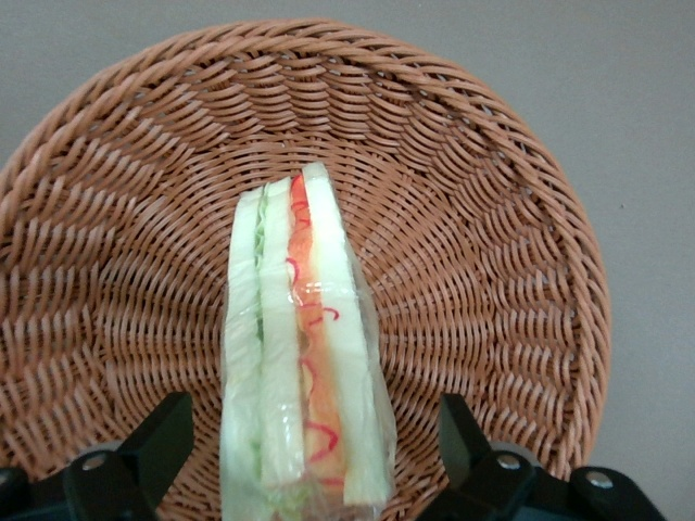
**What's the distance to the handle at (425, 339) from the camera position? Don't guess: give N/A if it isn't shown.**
N/A

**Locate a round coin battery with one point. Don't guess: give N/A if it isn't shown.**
N/A

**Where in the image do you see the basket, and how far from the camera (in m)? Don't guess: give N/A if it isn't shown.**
(489, 271), 0.228 m

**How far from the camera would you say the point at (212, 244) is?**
It's about 0.226 m away.

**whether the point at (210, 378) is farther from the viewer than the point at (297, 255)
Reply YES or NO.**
YES

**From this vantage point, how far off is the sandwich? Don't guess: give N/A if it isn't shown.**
It's about 0.140 m away.

